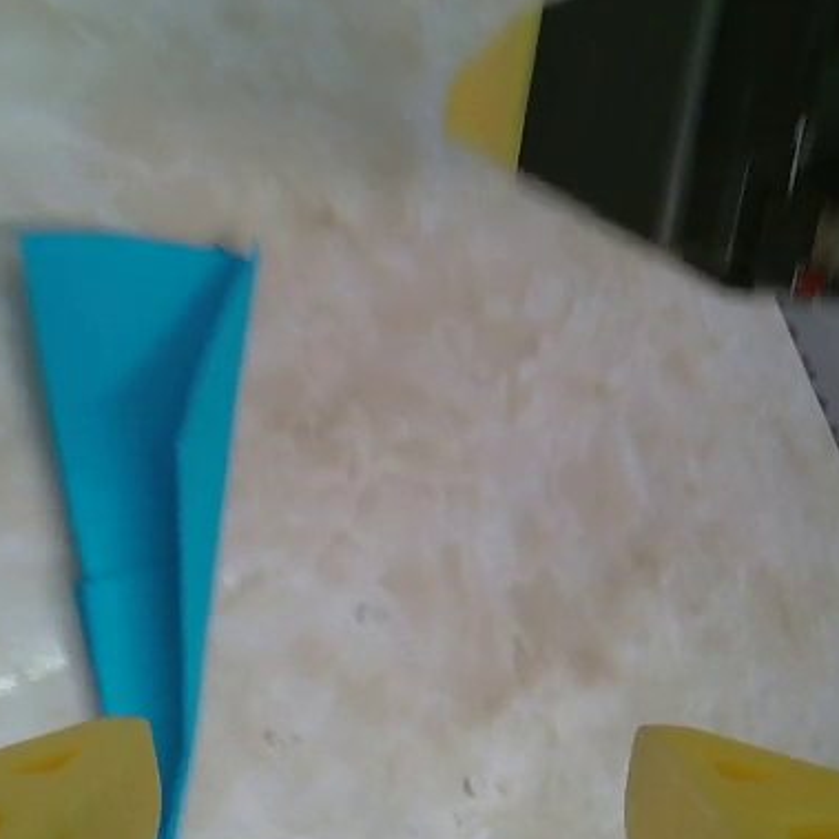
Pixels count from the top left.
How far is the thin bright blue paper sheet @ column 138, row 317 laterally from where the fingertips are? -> I'd say 3.1 inches to the left.
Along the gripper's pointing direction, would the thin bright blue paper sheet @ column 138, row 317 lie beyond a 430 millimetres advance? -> no
